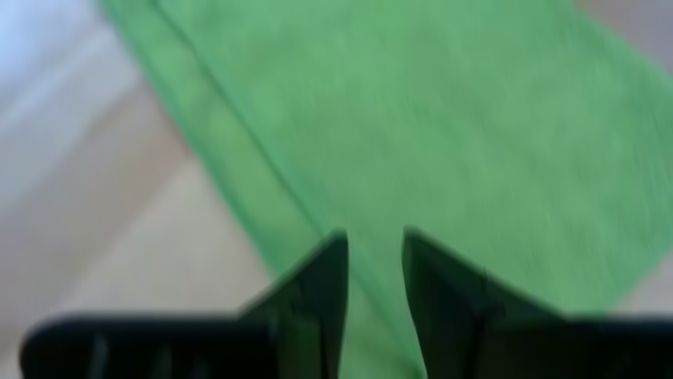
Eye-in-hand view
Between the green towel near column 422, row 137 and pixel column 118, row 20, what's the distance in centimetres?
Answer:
~17.8 cm
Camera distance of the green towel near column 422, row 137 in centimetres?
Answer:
~16.1 cm
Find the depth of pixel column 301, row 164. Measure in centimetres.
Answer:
~15.3 cm
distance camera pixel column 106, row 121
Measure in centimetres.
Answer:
~16.6 cm
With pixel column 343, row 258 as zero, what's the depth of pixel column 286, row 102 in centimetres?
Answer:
~7.6 cm
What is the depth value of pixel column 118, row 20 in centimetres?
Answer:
~18.7 cm
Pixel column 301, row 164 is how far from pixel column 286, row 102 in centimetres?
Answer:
~3.5 cm
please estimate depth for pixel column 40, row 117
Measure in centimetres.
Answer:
~16.7 cm
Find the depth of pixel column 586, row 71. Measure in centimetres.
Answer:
~17.8 cm
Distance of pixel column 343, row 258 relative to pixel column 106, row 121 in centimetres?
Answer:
~14.8 cm
